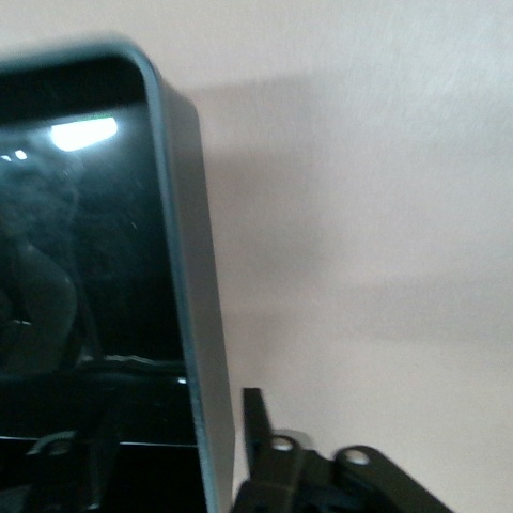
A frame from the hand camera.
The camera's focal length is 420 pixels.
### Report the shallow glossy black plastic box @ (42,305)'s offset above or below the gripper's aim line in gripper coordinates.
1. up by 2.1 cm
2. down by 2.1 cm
1. up by 2.1 cm

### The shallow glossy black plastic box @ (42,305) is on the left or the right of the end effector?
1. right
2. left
2. left

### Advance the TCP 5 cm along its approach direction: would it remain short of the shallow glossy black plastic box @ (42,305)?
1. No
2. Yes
2. Yes

